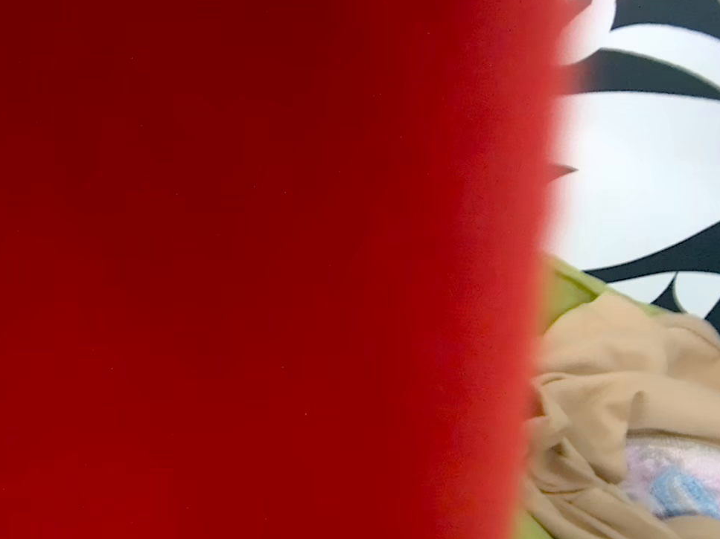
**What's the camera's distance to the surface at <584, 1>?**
45.2 centimeters

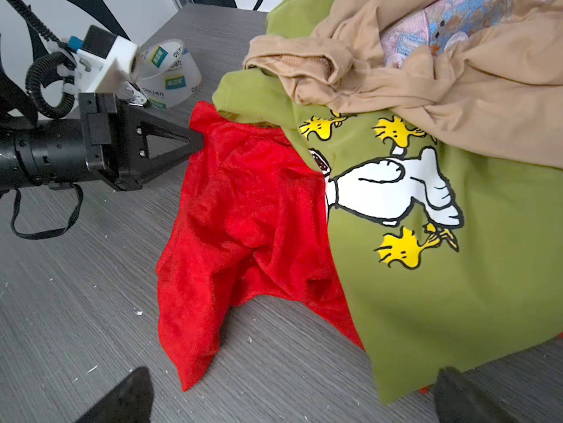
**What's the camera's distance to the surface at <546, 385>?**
17.0 centimeters

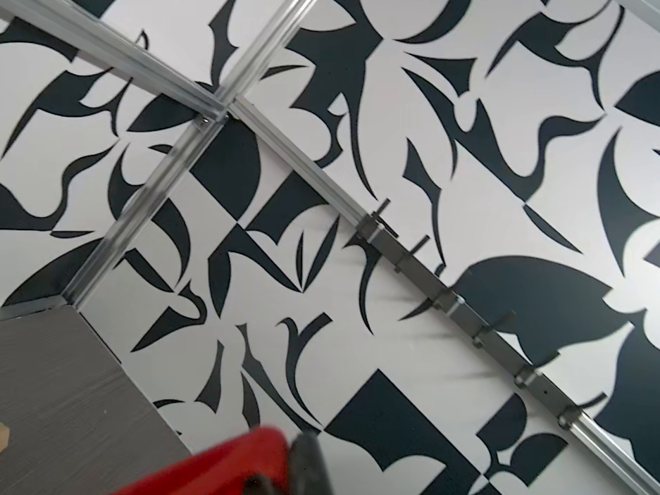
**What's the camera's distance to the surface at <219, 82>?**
77.0 centimeters

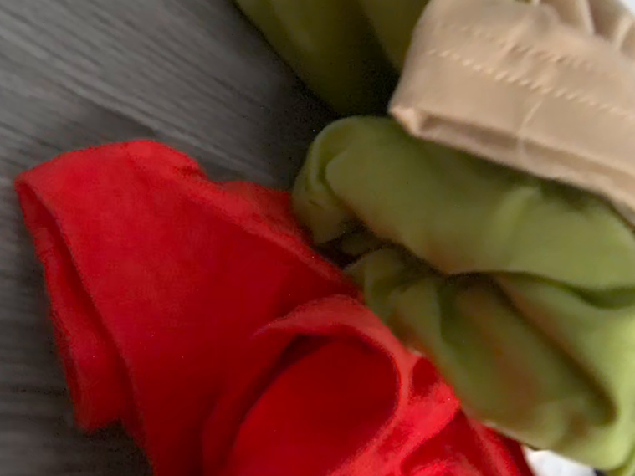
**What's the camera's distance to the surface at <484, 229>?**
12.3 centimeters

